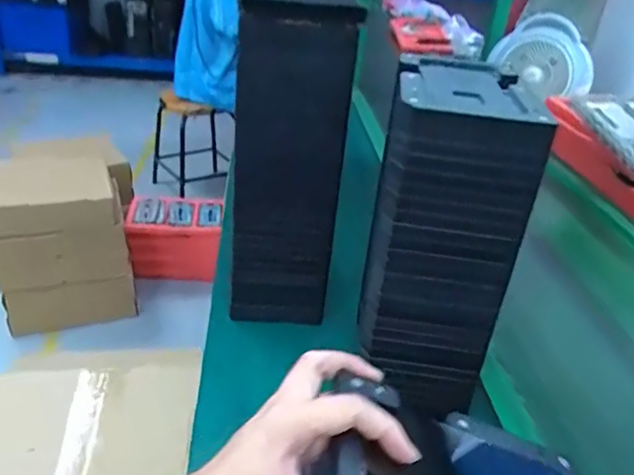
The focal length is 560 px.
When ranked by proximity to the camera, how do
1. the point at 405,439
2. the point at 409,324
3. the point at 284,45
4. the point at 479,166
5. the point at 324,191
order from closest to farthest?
1. the point at 405,439
2. the point at 479,166
3. the point at 409,324
4. the point at 284,45
5. the point at 324,191

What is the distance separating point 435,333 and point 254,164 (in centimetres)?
26.1

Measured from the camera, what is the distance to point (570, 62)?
1.457 meters

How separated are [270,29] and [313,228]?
21.7 centimetres

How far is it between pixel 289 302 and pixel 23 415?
0.439m

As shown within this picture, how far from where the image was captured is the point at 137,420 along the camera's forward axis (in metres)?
0.833

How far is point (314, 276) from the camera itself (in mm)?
649

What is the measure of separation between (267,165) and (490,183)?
0.262 meters

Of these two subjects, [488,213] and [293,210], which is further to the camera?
[293,210]

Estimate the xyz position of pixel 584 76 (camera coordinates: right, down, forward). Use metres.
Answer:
(0.712, -0.427, 1.477)

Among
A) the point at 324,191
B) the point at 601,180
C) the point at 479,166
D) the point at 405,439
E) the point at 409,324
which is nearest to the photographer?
the point at 405,439

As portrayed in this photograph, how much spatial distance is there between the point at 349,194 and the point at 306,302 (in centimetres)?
14.5

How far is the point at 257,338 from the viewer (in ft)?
2.273

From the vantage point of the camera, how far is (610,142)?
1.032m

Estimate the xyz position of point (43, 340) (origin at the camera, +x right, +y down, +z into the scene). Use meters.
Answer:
(-0.820, 0.308, 1.666)

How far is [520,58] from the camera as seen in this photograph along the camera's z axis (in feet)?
5.037

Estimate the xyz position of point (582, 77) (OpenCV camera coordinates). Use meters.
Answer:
(0.704, -0.424, 1.474)

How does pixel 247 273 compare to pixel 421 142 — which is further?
pixel 247 273

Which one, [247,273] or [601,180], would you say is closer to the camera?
[247,273]

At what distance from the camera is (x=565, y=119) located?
1149 millimetres

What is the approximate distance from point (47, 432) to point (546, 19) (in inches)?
58.37

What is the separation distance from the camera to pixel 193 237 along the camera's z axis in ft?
6.605

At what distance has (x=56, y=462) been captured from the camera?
2.615ft
